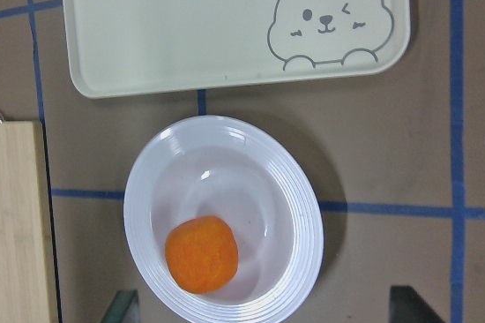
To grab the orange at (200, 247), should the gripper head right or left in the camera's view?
left
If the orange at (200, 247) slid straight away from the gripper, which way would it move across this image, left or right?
left
